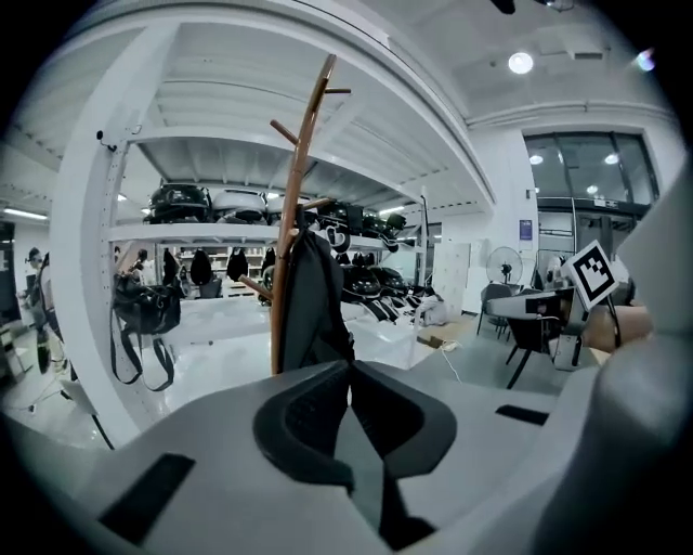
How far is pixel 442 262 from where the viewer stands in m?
3.776

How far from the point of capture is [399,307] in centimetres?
117.6

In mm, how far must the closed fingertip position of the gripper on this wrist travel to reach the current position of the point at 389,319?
978

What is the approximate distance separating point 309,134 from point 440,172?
2.866 meters

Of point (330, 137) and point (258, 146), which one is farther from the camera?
point (330, 137)

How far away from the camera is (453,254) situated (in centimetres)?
358.0

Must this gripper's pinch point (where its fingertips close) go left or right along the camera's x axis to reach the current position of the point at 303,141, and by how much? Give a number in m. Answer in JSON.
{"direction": "left", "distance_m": 0.114}

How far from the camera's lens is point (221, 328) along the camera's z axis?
1.972 ft

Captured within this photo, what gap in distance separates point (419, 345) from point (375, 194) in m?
2.382

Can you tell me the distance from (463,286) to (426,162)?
284.3cm

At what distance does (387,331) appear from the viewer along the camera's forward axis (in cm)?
162.1

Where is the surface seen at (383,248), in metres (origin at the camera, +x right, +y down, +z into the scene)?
(0.260, -0.201, 1.092)

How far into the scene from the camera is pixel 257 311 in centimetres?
83.6

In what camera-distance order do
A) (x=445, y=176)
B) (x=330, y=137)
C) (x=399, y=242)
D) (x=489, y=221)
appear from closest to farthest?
1. (x=399, y=242)
2. (x=330, y=137)
3. (x=445, y=176)
4. (x=489, y=221)

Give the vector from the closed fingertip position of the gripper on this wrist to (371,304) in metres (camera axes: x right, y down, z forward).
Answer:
(0.161, 0.114, 0.929)

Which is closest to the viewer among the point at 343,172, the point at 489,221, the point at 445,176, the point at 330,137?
the point at 343,172

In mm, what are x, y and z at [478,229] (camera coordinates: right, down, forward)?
(3282, -1216, 3333)

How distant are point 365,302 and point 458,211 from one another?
4123 mm

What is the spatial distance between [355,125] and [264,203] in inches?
65.72

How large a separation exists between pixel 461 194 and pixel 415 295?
3.090m

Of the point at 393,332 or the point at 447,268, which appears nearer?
the point at 393,332

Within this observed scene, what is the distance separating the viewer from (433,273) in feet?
12.917

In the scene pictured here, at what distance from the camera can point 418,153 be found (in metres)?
1.907

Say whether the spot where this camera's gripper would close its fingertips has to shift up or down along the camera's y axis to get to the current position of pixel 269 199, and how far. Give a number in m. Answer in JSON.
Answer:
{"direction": "up", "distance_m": 0.486}

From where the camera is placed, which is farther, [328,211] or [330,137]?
[330,137]

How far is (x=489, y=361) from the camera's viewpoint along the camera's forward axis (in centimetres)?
140.8

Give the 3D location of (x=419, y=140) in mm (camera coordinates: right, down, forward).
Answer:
(933, -1743, 1606)
